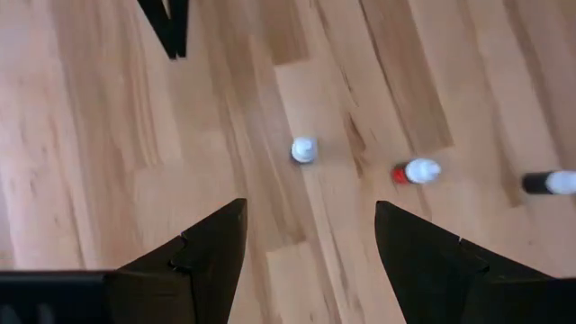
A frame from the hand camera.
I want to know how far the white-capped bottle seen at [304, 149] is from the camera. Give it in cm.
About 19.6 centimetres.
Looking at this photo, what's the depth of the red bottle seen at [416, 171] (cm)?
About 20.6 centimetres.
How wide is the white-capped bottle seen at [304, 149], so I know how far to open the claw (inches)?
About 0.7 inches.
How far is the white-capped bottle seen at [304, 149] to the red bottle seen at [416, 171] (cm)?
About 8.1 centimetres.
